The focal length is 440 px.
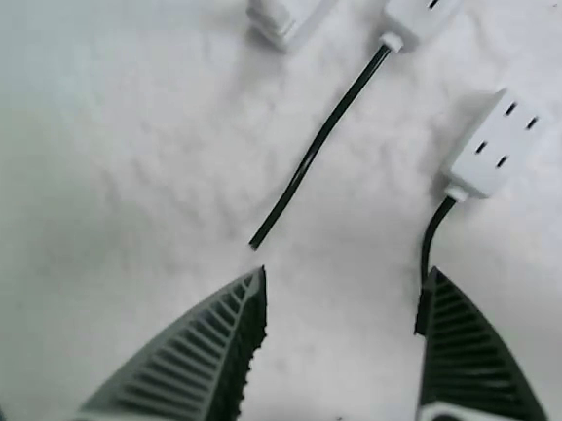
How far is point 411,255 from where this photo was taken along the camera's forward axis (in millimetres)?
223

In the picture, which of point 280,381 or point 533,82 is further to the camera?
point 280,381

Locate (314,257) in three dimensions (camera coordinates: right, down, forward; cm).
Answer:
(1.7, 2.4, 23.0)

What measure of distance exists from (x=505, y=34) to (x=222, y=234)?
0.550ft

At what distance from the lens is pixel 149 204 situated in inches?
9.40

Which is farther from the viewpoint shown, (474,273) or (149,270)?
(149,270)

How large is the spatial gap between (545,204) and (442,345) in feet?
0.511

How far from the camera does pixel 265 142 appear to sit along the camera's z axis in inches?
8.89

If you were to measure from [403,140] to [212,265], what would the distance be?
11.8cm

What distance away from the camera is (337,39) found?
8.44 inches

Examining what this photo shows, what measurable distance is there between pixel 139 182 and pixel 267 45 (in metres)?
0.098

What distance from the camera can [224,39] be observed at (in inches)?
8.72

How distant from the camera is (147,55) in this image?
0.228 m

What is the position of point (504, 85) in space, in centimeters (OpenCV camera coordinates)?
(10.5, -5.9, 20.7)

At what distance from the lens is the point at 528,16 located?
0.200 meters

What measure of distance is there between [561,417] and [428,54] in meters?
0.196

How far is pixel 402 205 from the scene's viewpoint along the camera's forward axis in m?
0.220

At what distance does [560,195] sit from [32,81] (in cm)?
27.6

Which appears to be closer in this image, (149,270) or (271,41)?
(271,41)

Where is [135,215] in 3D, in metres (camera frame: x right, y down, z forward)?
(-0.078, 0.003, 0.241)

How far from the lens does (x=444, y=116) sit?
0.212 meters
